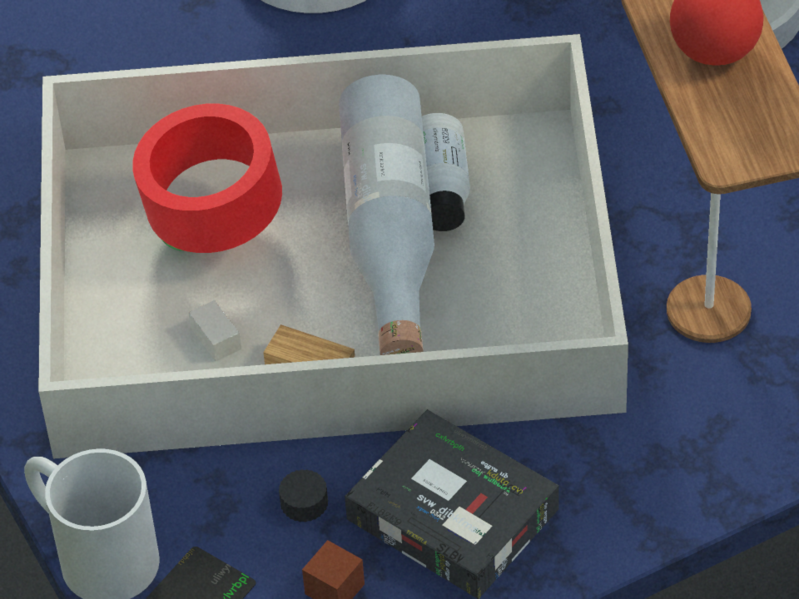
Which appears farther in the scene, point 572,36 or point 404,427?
point 572,36

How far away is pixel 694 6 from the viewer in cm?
188.8

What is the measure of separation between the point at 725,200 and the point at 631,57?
0.164m

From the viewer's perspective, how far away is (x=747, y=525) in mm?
1986

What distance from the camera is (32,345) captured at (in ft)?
6.934

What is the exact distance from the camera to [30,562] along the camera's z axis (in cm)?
288.0

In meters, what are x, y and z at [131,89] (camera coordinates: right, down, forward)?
(-0.199, -0.156, 2.189)

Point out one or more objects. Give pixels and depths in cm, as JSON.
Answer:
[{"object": "cube", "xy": [333, 574], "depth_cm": 193.8}]

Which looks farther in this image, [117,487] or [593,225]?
[593,225]

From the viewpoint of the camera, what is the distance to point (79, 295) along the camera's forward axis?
7.015 ft

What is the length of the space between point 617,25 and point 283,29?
0.262 metres

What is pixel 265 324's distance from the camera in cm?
211.3

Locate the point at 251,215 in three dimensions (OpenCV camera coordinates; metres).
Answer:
(-0.105, -0.060, 2.101)

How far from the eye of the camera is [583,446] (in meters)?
2.034

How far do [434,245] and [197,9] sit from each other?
0.358m

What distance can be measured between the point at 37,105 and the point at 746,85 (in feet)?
2.032

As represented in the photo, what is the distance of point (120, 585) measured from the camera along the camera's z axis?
76.86 inches
